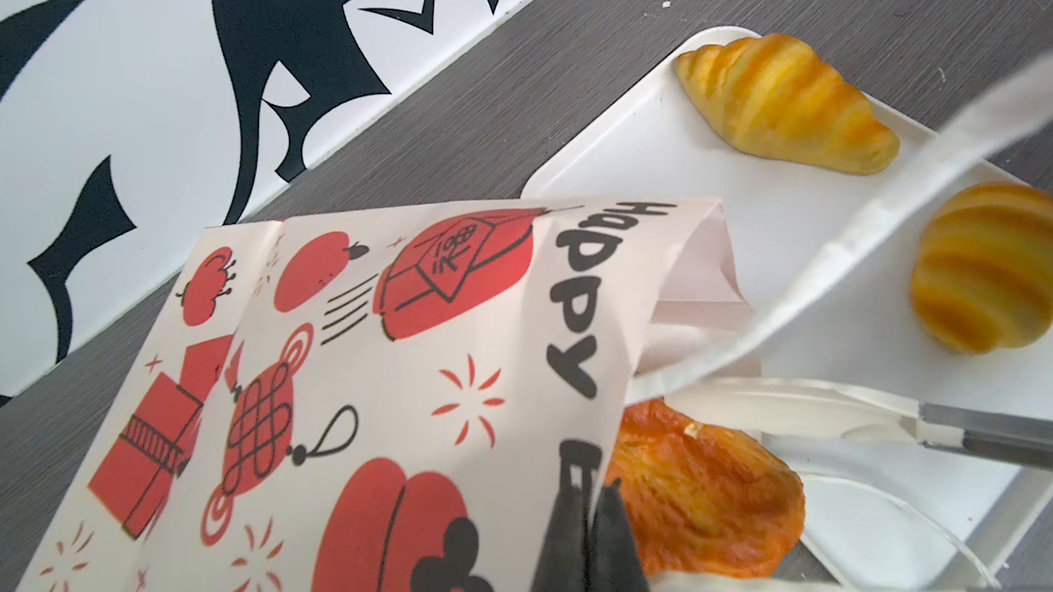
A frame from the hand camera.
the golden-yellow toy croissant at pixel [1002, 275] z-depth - 230 millimetres
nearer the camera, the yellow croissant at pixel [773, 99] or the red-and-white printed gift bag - the red-and-white printed gift bag
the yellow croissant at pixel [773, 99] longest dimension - 122 millimetres
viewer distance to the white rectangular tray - 350 millimetres
